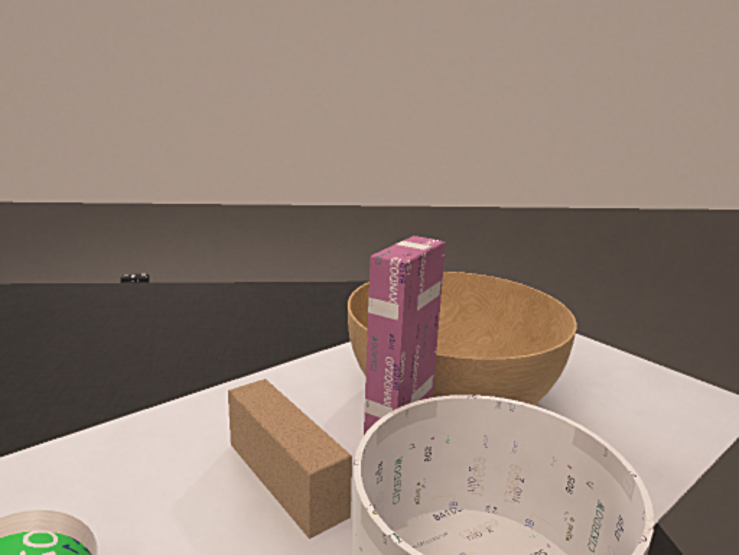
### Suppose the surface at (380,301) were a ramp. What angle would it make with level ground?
approximately 90 deg

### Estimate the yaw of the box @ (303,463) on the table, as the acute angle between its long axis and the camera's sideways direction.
approximately 53 deg

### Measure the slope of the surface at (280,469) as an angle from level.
approximately 90 deg

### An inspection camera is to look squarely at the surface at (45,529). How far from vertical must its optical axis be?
approximately 24 deg

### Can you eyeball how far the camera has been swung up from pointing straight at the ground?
approximately 71 deg

